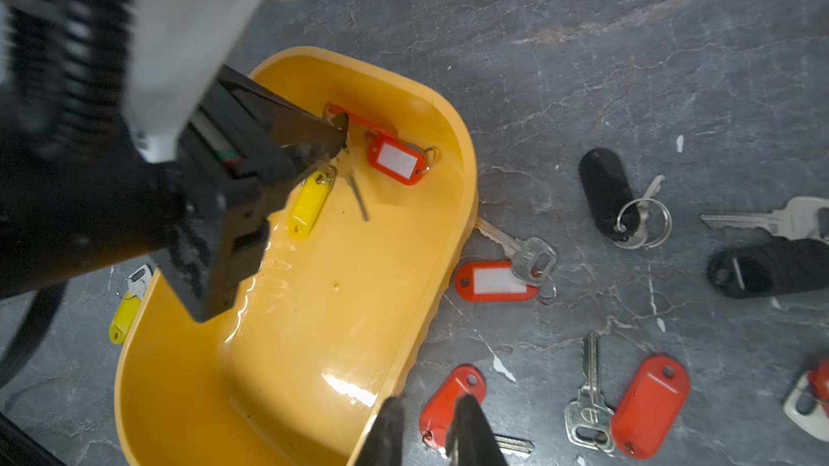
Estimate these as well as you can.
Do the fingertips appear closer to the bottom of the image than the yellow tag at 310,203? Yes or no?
yes
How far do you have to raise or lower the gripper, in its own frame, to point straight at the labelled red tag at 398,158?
0.013 m up
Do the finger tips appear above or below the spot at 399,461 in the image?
above
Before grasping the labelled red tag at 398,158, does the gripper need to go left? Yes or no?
yes
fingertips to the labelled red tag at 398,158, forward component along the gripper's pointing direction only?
0.156 m
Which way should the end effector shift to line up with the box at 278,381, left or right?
left
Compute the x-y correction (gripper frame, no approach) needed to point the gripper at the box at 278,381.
0.108 m left, 0.123 m down
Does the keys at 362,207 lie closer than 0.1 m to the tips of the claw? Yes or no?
no
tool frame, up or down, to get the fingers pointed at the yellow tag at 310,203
down
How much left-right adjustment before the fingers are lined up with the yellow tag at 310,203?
0.088 m left
